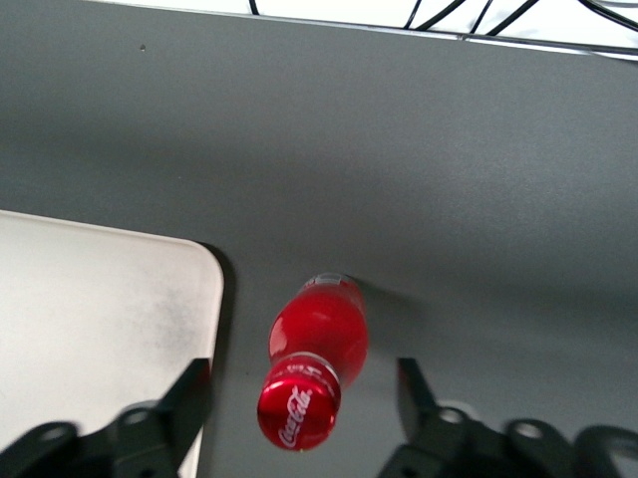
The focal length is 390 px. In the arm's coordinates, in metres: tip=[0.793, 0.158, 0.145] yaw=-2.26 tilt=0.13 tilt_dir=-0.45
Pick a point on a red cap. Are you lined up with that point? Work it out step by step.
Red cap: at (299, 410)
Going straight down, the gripper lands at: (299, 371)
Offset right in the image ≈ 0.004 m
Offset up in the image ≈ 0.002 m
Image right, in the arm's axes = (cos(yaw), sin(yaw)) = (cos(-2.26), sin(-2.26)) = (-0.636, -0.772)
Image up, in the arm's axes = (-sin(yaw), cos(yaw)) = (0.772, -0.636)
Move = offset right × image right + offset up × image up = 0.004 × (-0.636, -0.772) + 0.002 × (0.772, -0.636) = (-0.001, -0.004) m
New position = tip + move = (0.793, 0.158) + (-0.001, -0.004) = (0.792, 0.154) m
Distance to move = √((-0.001)² + (-0.004)²) = 0.004 m
Lined up (within 0.02 m)? 0.004 < 0.02, so yes
